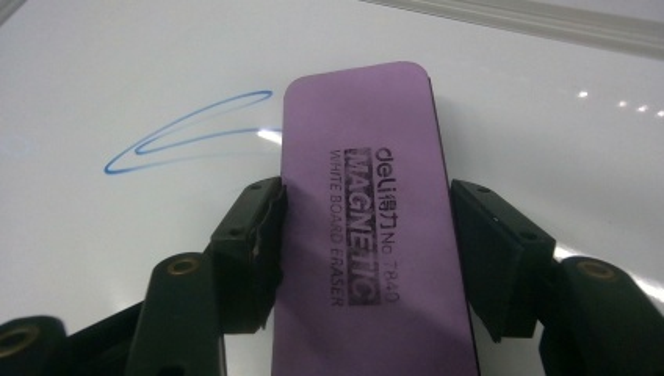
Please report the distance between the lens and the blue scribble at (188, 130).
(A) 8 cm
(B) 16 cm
(B)
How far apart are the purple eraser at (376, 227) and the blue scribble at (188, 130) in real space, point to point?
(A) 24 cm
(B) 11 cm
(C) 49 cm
(B)
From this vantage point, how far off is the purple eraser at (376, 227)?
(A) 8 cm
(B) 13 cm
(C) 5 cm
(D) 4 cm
(A)
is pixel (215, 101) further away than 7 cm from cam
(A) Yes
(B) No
(A)
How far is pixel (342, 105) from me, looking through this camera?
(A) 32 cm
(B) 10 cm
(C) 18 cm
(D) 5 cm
(B)
